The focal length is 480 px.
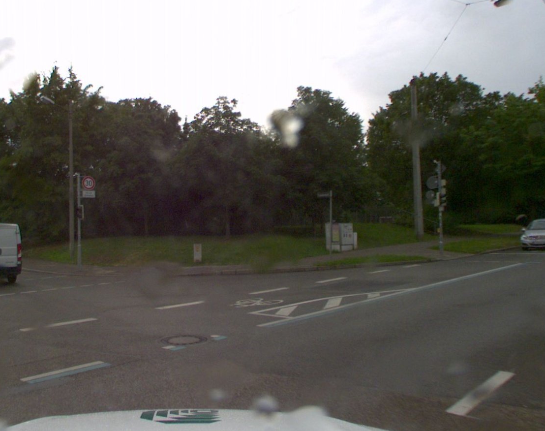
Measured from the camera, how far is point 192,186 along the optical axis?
2639cm

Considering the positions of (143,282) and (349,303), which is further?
(143,282)

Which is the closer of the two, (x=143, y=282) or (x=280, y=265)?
(x=143, y=282)

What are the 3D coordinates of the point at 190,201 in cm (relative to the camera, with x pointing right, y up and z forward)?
(-592, 93, 3266)

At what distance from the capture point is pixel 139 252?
953 inches

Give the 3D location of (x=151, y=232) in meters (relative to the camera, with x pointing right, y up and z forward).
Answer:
(-9.12, -1.29, 34.24)

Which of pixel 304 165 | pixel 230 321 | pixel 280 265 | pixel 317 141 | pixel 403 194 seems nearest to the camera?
pixel 230 321

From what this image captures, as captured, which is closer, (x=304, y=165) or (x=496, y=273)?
(x=496, y=273)

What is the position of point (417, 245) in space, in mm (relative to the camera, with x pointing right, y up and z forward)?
(7859, -1726, 29656)

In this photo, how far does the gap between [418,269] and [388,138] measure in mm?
25683

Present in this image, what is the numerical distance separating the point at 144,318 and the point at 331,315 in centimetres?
335

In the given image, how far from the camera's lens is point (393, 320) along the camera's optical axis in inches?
322

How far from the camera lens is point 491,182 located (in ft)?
127

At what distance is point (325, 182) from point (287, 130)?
524cm

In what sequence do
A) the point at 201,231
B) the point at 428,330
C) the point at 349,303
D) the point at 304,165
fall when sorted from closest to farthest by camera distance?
the point at 428,330 < the point at 349,303 < the point at 304,165 < the point at 201,231

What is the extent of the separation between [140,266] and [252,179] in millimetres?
7824

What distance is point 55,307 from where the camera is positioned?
10099 millimetres

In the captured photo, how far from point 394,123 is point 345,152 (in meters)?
15.8

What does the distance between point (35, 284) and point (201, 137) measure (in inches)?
502

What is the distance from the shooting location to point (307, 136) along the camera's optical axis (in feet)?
94.1

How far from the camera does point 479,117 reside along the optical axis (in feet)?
137

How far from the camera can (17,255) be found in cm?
1527

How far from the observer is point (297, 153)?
91.9 feet
